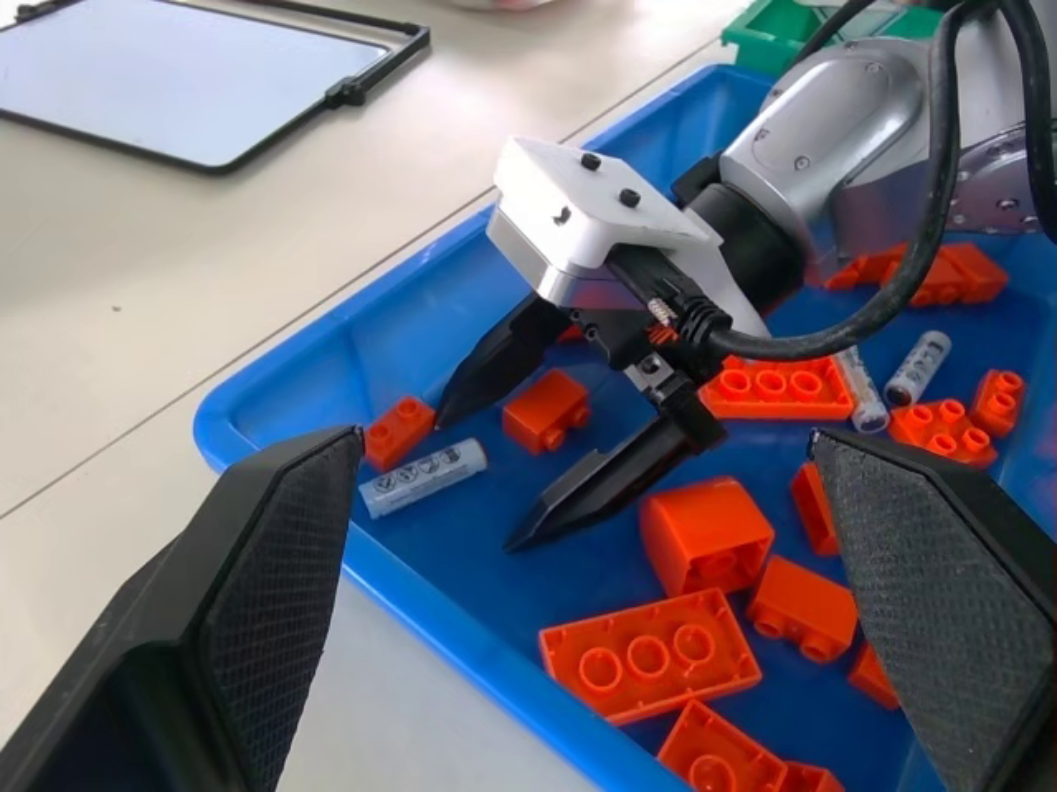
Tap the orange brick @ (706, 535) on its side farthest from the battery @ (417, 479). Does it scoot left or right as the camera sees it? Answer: left
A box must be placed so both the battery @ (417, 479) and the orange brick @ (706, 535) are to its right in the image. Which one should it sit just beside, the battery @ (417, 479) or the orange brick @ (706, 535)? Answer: the battery
